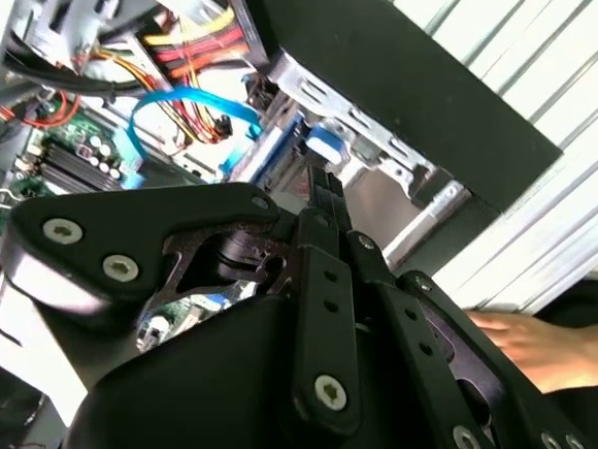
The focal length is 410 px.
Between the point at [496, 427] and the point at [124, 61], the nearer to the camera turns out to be the point at [496, 427].
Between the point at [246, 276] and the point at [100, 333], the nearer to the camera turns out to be the point at [100, 333].
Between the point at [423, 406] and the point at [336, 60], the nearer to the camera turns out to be the point at [423, 406].
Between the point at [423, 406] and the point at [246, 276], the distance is 58mm.
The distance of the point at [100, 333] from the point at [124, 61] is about 239mm.
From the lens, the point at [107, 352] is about 70mm away.
